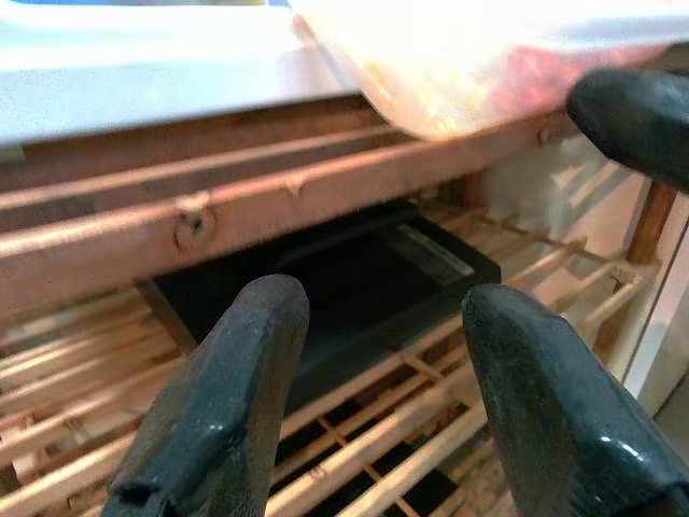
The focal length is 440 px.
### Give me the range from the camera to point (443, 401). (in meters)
0.324 meters.

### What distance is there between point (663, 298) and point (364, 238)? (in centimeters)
34.9 centimeters.

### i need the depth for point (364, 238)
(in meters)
0.439 meters.

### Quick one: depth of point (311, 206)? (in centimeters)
12.9 centimeters.

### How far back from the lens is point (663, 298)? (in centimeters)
49.0 centimeters.

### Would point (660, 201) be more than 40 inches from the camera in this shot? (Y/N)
N.

